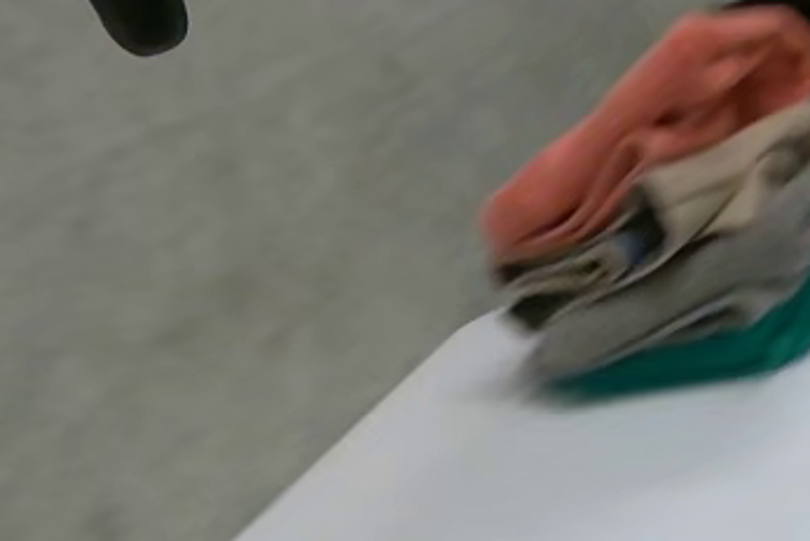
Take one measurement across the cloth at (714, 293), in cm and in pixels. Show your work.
Real size ≈ 5.4 cm
Opposite edges: (689, 251), (733, 326)
Apparent size = √((733 - 689)² + (326 - 251)²) = 87 px
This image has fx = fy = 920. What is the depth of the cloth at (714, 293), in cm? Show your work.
Depth = focal length × real size / apparent size = 920 × 5.4 / 87 = 57.1 cm
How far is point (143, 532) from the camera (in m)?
0.651
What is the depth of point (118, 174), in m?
0.693
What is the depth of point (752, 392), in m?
0.555
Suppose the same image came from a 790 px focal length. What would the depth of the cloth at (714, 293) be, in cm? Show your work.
Depth = focal length × real size / apparent size = 790 × 5.4 / 87 = 49.0 cm
